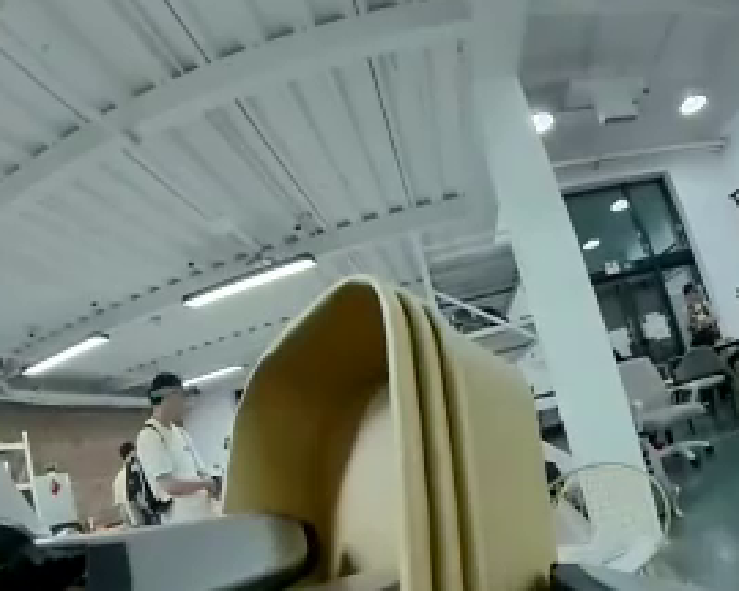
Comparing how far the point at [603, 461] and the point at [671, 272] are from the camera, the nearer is the point at [603, 461].
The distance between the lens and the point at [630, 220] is five hundred centimetres.
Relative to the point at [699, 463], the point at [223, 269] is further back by one hundred ninety-eight centimetres.
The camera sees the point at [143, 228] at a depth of three hundred seven centimetres.
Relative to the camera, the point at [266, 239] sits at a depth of three hundred sixty-four centimetres.
